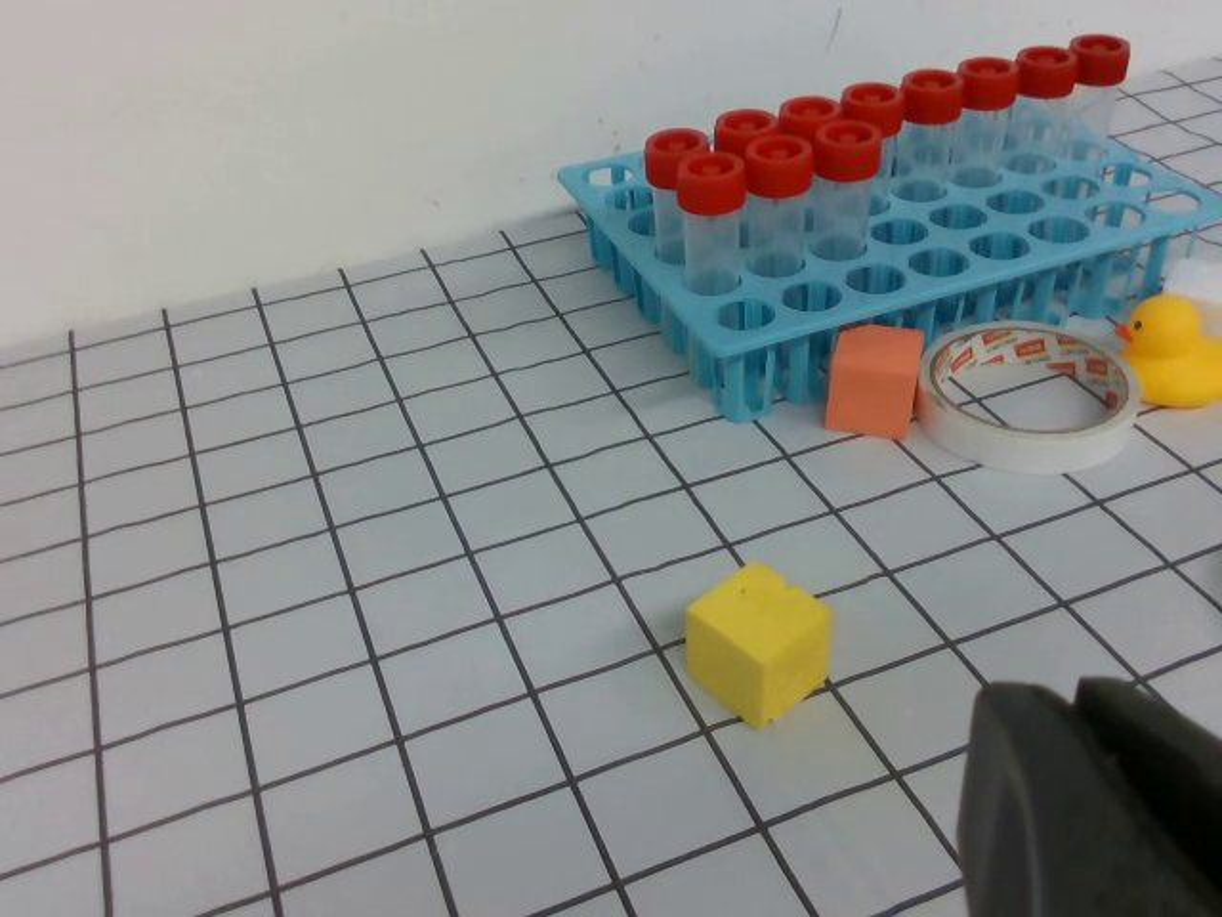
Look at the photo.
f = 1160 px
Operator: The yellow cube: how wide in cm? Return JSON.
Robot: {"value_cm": 5.0}
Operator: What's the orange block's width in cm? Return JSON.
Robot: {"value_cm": 3.6}
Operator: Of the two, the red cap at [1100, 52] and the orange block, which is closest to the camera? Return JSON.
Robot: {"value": "orange block"}
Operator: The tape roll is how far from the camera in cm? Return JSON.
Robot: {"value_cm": 49.7}
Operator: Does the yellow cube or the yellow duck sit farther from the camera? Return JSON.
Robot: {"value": "yellow duck"}
